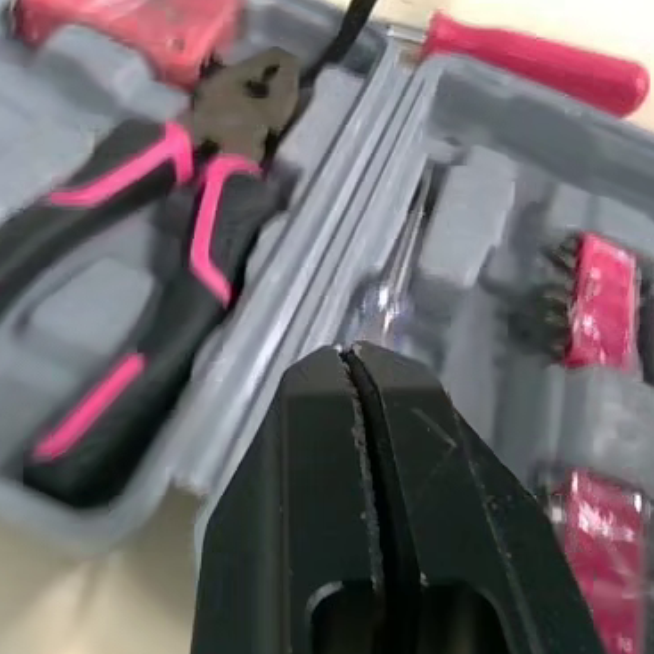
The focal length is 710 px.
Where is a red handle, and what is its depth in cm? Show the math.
Pixel: (610, 82)
Edge pixels: (429, 29), (645, 94)
Size in the image = sqrt((645 - 429)^2 + (94 - 29)^2) = 226 px
Real size ≈ 8.3 cm
Distance = focal length * real size / size in the image = 710 * 8.3 / 226 = 26.1 cm
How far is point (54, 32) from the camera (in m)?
0.206
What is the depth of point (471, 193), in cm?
20.2
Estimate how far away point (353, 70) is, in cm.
23.2
